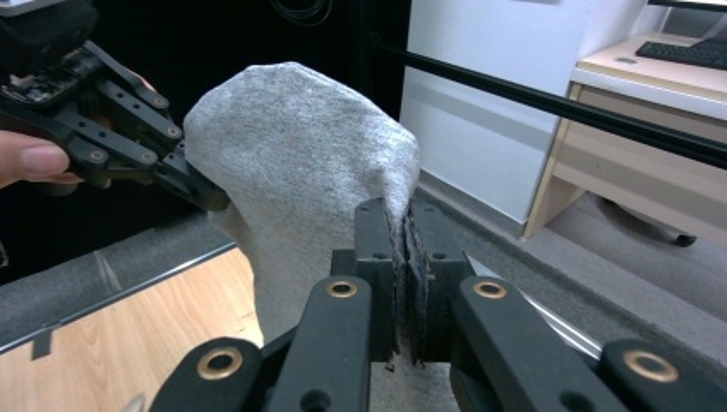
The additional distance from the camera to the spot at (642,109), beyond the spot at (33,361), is 0.57 m.
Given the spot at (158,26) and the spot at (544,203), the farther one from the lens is the spot at (544,203).
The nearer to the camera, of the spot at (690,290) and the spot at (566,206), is the spot at (690,290).
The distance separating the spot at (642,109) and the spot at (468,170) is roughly 0.69 m.
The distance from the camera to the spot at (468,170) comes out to 1.66 m.
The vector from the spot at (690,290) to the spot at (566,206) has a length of 0.55 m.
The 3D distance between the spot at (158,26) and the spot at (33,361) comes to 0.98 m.
